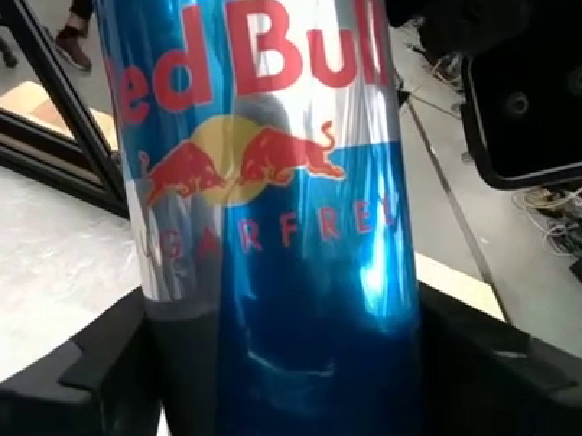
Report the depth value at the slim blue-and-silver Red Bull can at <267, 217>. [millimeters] Its depth is about 73mm.
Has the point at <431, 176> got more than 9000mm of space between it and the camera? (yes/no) no
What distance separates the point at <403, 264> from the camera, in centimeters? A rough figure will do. About 8cm from the camera.
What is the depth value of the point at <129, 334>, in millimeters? The camera is 73mm from the point at <129, 334>.
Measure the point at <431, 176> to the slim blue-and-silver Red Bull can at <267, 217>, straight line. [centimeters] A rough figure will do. It comes to 378cm.
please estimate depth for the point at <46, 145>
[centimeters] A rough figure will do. Estimated at 50cm.
